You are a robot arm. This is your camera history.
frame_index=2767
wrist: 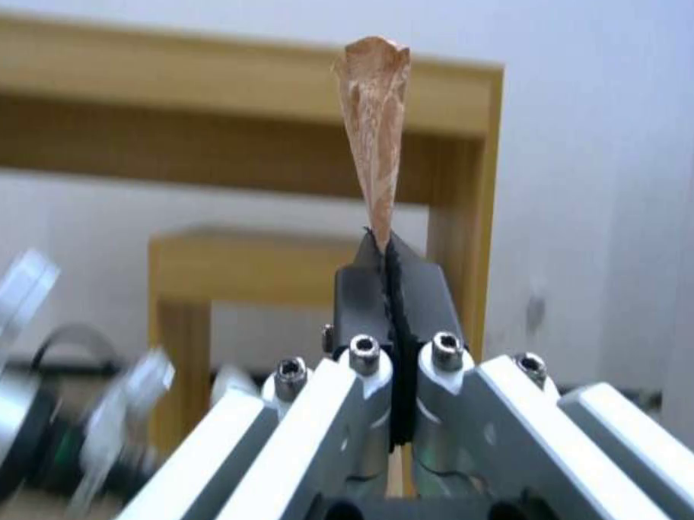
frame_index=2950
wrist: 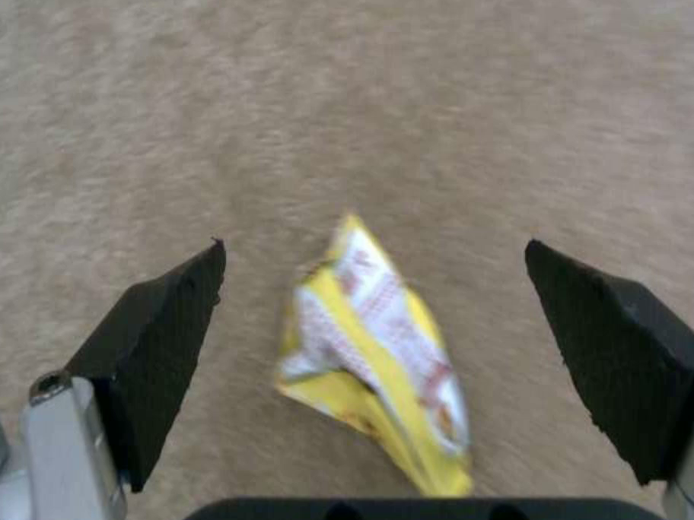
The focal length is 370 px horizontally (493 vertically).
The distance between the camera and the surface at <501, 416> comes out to 0.19 meters.
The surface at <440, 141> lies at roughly 0.23 meters from the camera.
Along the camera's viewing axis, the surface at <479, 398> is 0.20 meters out.
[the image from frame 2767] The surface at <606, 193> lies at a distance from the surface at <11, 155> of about 1.98 meters.
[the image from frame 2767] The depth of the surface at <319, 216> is 1.39 meters.
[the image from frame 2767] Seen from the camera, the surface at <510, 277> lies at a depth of 1.47 meters.
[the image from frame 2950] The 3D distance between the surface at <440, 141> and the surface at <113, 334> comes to 0.20 meters.
